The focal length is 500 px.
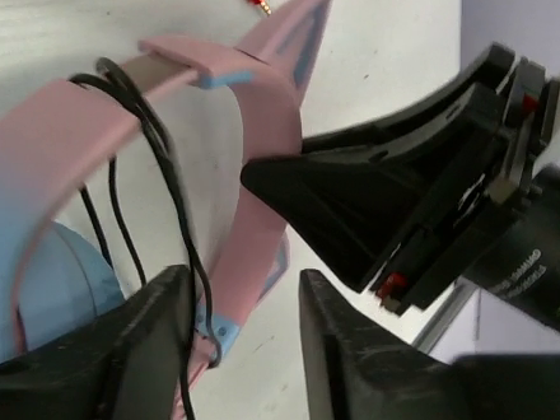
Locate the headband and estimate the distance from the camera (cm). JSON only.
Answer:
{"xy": [54, 155], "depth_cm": 11.4}

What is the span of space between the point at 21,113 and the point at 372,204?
0.137m

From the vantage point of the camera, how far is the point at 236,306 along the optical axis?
273 mm

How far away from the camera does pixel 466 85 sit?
0.631 ft

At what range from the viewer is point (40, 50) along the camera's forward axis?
18.6 cm

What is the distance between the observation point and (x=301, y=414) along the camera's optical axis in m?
0.380

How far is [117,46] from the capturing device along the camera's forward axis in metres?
0.211

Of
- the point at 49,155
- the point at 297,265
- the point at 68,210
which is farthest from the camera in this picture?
the point at 297,265

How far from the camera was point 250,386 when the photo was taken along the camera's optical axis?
0.323 m

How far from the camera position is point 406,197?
0.195 meters

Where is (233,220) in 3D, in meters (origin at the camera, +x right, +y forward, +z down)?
(-0.025, 0.271, 0.006)

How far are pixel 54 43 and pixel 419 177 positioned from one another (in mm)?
148

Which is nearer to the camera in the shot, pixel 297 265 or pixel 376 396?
pixel 376 396

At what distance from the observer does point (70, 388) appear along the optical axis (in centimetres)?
6.1

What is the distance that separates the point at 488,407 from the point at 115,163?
0.206m

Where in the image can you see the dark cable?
(166, 167)

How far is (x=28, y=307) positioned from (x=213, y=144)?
0.163 meters

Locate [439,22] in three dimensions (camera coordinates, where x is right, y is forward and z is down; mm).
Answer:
(145, 463, -171)

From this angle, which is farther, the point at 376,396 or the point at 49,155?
the point at 49,155
